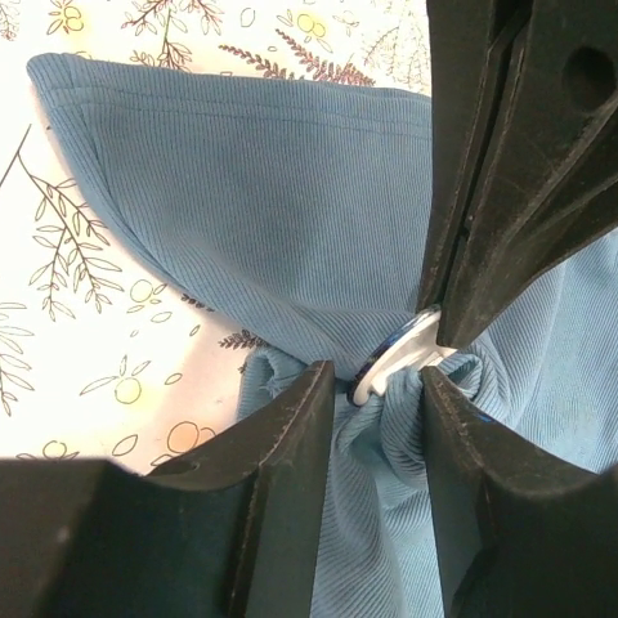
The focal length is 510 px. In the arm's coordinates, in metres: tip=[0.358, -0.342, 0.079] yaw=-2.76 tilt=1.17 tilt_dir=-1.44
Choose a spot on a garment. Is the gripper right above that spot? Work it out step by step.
Garment: pixel (305, 251)
Where the gripper would land: (375, 374)
Offset right in the picture ≈ -0.002 m
Offset up in the picture ≈ 0.055 m
Picture right, in the arm's axes = (cos(yaw), sin(yaw)) = (cos(-2.76), sin(-2.76)) = (-0.928, -0.372)
Picture up, in the arm's axes = (-sin(yaw), cos(yaw)) = (0.372, -0.928)
Move = offset right × picture right + offset up × picture up = -0.002 × (-0.928, -0.372) + 0.055 × (0.372, -0.928) = (0.022, -0.050) m
Target = tip + move = (0.358, -0.342) + (0.022, -0.050) = (0.380, -0.392) m
Distance to move = √(0.022² + (-0.050)²) = 0.055 m
Lined up (within 0.02 m)? 0.055 ≥ 0.02, so no
